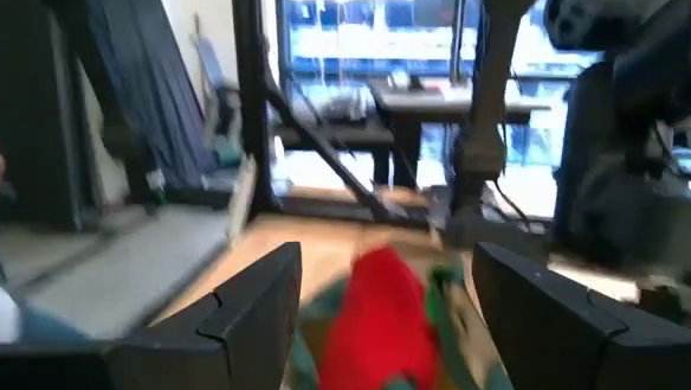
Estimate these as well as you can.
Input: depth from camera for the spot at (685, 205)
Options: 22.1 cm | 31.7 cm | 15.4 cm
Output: 15.4 cm
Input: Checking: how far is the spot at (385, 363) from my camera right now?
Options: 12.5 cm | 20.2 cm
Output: 20.2 cm
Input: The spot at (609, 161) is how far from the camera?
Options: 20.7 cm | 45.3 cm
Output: 20.7 cm
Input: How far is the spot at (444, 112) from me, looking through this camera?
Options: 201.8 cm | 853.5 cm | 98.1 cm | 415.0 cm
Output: 98.1 cm
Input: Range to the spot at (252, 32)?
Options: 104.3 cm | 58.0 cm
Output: 58.0 cm
